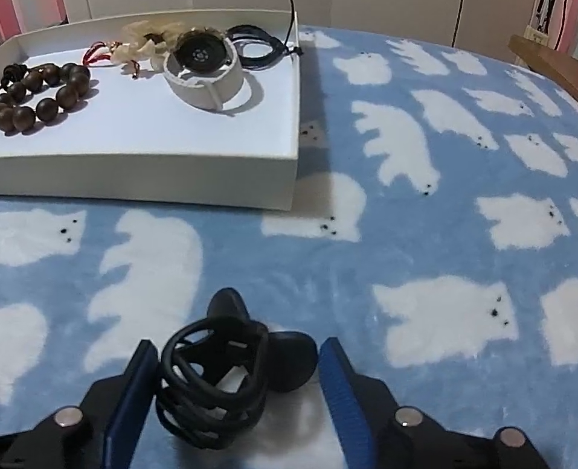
depth of the tray at column 91, row 180:
7 inches
the point at column 123, row 367 distance from viewpoint:
5 inches
